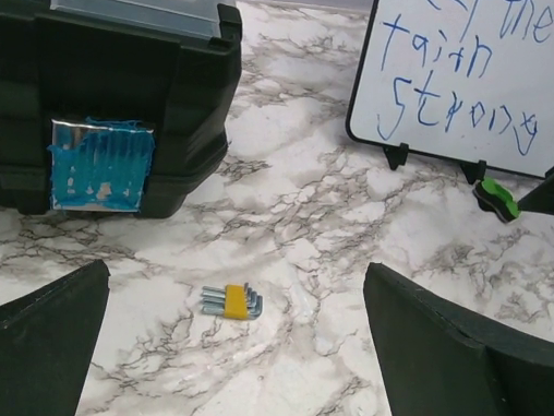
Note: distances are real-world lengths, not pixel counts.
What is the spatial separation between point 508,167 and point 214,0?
1.903 feet

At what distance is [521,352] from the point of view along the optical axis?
0.251 ft

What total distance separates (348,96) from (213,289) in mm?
406

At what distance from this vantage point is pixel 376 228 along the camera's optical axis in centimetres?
54.5

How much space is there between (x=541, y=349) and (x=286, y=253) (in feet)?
1.281

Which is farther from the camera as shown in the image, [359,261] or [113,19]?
[359,261]

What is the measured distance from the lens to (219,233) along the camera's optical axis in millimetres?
447

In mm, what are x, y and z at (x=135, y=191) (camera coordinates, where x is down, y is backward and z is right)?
(-13, -326, -110)

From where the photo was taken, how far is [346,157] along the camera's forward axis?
59.5 cm

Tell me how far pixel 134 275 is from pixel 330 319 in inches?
8.03

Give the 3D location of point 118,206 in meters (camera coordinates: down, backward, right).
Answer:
(-0.001, -0.332, -0.126)

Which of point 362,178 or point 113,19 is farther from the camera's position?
point 362,178

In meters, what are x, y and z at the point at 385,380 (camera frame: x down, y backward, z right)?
(0.050, -0.123, 0.031)

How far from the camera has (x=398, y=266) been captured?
20.67 inches

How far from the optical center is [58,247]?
36.9 centimetres

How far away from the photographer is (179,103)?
0.288 meters

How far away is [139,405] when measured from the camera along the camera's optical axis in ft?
1.080

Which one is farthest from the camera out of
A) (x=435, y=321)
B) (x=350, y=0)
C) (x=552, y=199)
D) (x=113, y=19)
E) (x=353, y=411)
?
(x=350, y=0)

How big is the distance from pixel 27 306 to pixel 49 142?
21.1 centimetres

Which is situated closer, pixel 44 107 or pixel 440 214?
pixel 44 107

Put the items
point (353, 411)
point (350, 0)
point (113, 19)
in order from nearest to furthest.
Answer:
point (113, 19) < point (353, 411) < point (350, 0)

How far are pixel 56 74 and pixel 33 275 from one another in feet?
0.600

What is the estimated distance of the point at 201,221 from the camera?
0.445m
